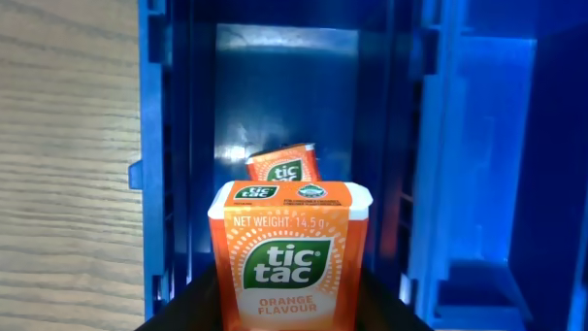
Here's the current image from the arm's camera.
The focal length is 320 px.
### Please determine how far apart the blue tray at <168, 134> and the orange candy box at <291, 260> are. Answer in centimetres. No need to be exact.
Best guess: 6 cm.

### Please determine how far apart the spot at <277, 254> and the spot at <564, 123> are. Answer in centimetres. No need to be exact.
Best guess: 17 cm.

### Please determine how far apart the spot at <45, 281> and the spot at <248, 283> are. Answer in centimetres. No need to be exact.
Best guess: 17 cm.

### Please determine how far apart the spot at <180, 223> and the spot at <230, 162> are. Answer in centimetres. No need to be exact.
Best guess: 6 cm.

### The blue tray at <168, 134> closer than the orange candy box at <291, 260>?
nope

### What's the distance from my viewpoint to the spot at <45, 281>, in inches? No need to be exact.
I'd say 7 in.

